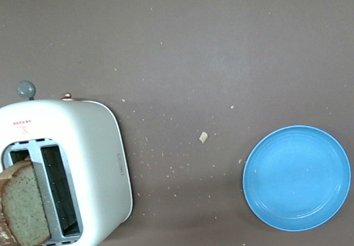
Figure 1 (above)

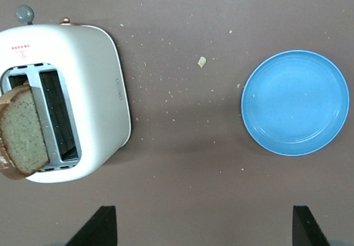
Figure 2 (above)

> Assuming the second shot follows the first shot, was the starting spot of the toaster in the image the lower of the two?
yes
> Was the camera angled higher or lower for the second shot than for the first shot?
lower
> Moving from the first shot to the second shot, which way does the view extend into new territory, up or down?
down
